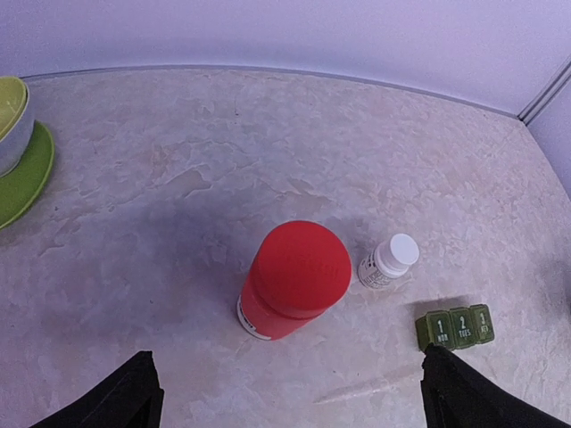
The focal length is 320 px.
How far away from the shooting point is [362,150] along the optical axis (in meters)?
0.378

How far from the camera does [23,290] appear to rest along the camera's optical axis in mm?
198

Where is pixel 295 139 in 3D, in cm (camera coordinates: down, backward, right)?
(-8.7, -35.8, 1.1)

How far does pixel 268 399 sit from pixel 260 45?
434mm

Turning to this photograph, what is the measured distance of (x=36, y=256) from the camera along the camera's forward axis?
8.48 inches

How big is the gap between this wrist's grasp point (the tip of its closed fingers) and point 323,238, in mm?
89

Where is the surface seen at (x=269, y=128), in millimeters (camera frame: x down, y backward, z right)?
(-100, -357, -19)

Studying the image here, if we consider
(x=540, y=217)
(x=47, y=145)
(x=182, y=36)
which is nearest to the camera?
(x=47, y=145)

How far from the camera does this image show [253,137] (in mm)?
344

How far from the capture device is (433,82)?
20.79 inches

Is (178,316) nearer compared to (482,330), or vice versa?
(178,316)

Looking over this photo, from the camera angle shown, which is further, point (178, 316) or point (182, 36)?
point (182, 36)

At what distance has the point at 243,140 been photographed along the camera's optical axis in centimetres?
33.8

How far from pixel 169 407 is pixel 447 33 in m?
0.623

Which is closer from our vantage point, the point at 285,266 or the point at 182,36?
the point at 285,266

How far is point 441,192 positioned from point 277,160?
0.722ft

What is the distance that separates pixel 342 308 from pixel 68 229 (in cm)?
25.7

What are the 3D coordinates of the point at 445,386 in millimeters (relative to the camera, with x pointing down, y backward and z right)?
(52, -77, 48)

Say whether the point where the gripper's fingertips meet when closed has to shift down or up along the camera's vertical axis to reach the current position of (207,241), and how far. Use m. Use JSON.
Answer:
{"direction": "up", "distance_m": 0.028}

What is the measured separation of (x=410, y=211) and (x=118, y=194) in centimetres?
31.3

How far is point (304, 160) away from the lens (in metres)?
0.344

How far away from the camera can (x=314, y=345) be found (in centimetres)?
24.5

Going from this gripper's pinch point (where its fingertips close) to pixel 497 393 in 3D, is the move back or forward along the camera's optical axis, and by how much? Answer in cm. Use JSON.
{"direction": "back", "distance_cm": 3.7}

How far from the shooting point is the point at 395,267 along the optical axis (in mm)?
244

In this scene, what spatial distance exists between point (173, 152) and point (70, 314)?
7.38 inches

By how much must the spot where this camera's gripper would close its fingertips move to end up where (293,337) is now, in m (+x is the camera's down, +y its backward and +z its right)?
(0.049, -0.150, 0.004)

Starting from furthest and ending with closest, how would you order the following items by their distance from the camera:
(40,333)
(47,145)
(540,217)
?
(540,217), (47,145), (40,333)
